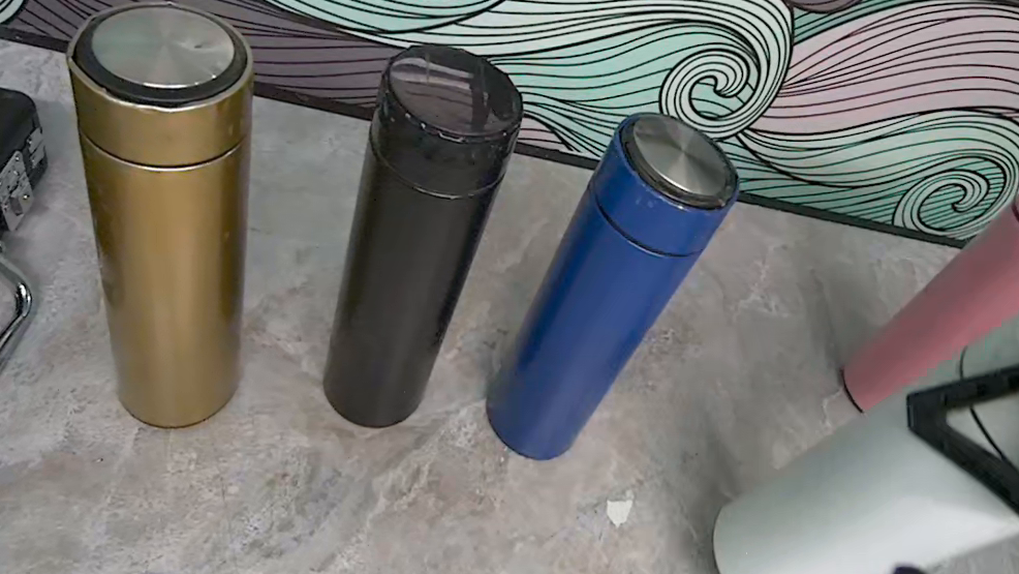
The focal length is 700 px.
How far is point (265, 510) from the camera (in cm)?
38.0
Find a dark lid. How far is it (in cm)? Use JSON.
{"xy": [452, 106], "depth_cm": 29.4}
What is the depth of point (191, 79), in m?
0.26
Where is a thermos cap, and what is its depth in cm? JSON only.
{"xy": [156, 59], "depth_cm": 26.0}
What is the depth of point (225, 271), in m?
0.33
